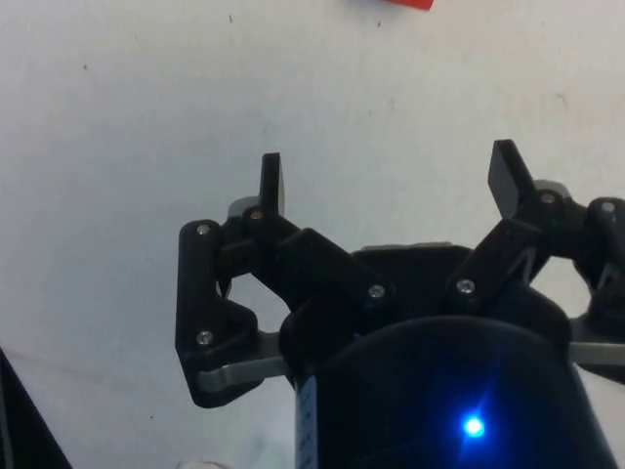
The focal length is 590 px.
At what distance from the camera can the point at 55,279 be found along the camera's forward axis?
554 millimetres

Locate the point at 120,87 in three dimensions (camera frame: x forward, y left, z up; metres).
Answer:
(0.447, 0.145, 0.118)

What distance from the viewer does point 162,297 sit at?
57.1 cm

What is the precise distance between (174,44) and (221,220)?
15.4 cm

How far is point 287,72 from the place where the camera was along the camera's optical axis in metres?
0.443

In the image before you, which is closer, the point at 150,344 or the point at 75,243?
the point at 75,243

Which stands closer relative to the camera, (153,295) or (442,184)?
(442,184)

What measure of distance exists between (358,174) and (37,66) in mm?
256

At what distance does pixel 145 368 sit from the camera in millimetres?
628

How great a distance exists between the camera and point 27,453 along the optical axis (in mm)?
694

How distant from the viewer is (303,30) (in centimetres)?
42.5

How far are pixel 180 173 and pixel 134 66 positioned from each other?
91 mm

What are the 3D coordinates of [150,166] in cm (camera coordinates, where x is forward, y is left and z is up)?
(48.7, 13.4, 6.4)

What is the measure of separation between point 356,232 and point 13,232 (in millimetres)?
300

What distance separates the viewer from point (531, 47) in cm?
43.7

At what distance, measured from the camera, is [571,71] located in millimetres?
449

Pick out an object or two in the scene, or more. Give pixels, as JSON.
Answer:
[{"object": "red cube", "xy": [410, 1]}]

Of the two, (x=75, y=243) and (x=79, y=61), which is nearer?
(x=79, y=61)
